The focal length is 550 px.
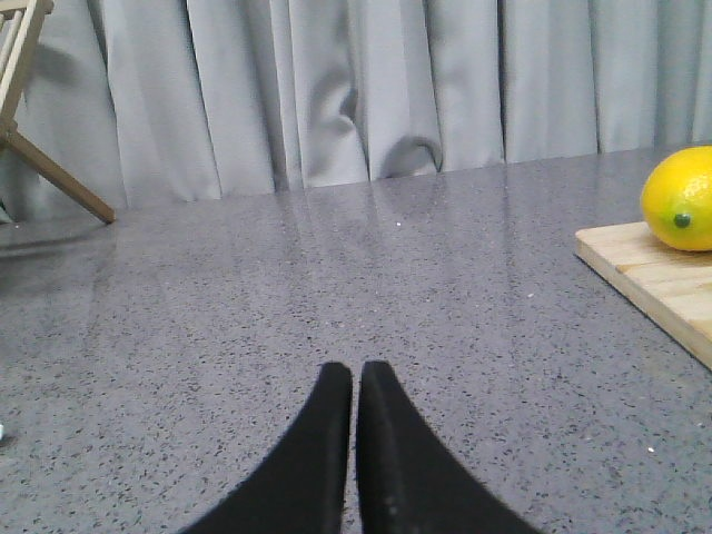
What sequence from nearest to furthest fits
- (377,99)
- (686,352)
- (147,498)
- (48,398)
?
(147,498) → (686,352) → (48,398) → (377,99)

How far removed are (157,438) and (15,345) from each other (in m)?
0.190

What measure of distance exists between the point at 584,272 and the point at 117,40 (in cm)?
58.0

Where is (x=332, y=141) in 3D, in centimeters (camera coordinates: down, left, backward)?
(-13.6, 3.2, -72.5)

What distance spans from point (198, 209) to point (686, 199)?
0.541 meters

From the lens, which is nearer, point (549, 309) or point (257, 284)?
point (549, 309)

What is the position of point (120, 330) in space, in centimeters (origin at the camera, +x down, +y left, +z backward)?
(6.1, 16.5, -38.7)

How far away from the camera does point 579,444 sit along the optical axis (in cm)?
22.7

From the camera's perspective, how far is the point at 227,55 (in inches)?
26.50

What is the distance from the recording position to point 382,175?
2.394 feet

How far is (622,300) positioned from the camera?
1.104 ft

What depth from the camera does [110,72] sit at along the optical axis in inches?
26.57

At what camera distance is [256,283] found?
44.2 cm

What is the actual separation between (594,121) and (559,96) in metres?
0.064

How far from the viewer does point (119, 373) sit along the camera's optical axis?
1.086 feet

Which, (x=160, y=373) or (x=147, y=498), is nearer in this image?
(x=147, y=498)

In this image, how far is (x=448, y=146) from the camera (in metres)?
0.726
